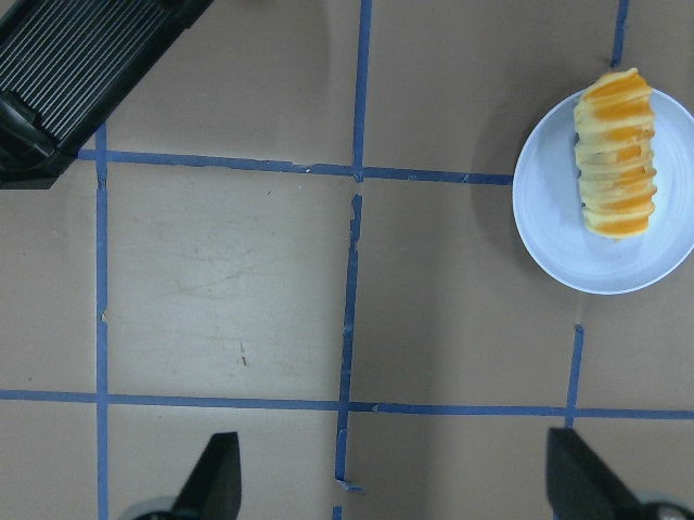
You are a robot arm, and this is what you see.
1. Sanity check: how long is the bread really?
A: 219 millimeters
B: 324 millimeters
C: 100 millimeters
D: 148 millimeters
D
